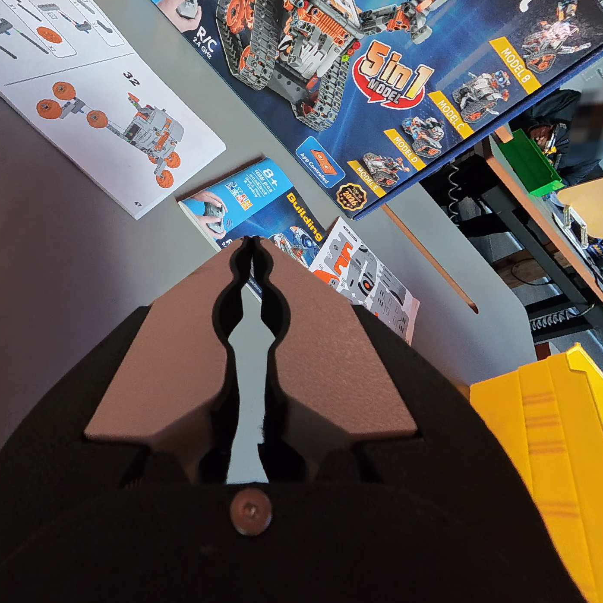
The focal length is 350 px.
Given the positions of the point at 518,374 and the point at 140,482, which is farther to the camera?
the point at 518,374

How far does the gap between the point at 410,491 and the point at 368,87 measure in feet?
1.021

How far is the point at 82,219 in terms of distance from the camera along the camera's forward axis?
174mm

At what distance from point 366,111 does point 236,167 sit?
0.408 feet

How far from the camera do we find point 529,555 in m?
0.058

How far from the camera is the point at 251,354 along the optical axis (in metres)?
0.223

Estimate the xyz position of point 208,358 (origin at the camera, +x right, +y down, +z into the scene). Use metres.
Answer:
(-0.022, 0.012, 0.079)

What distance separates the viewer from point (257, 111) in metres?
0.327

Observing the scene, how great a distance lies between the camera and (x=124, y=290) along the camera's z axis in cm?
17.8

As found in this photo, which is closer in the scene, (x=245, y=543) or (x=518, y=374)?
(x=245, y=543)

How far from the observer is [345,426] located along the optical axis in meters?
0.069

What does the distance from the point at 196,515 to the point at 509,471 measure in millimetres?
52

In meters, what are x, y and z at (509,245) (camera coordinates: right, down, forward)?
(1.897, -0.571, 3.529)

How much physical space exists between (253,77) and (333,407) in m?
0.336

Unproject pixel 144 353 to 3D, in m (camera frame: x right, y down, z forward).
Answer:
(-0.037, 0.012, 0.078)

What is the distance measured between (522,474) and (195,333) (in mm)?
312

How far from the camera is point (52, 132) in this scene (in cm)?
17.7

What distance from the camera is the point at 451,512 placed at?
0.061 metres

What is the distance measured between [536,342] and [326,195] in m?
2.244

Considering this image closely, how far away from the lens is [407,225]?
478mm
